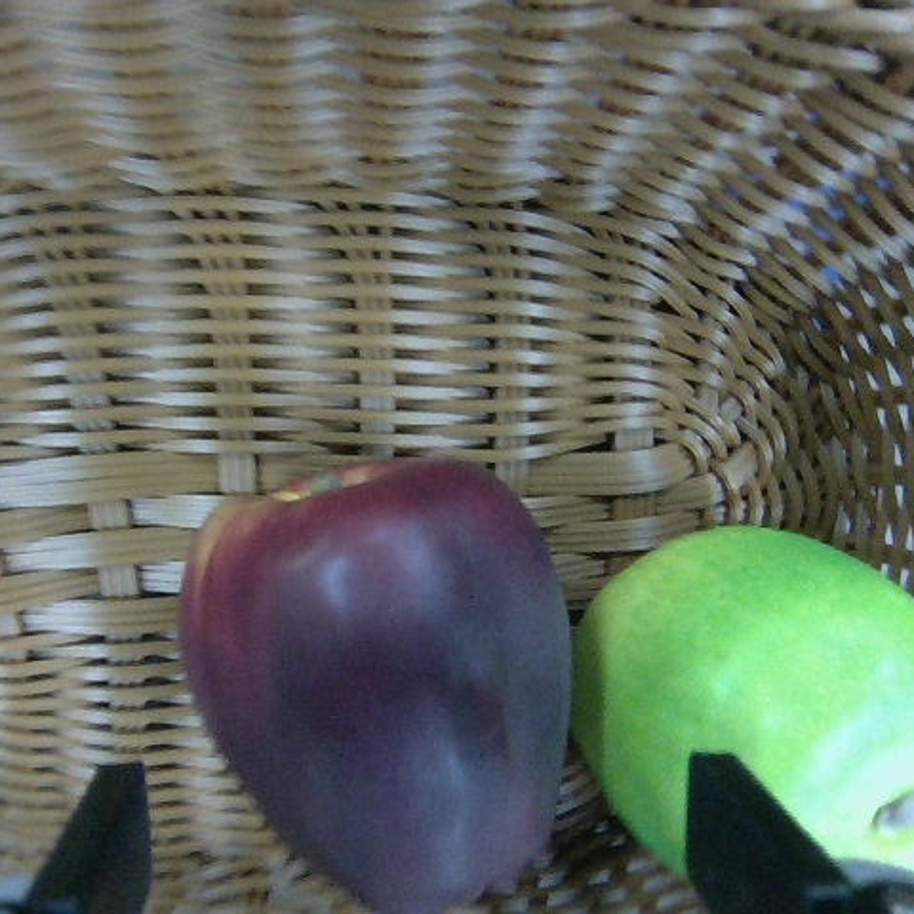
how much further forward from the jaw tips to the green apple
18mm
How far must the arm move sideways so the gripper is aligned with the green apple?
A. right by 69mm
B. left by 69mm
A. right by 69mm
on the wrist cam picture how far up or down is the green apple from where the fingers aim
Up by 20mm
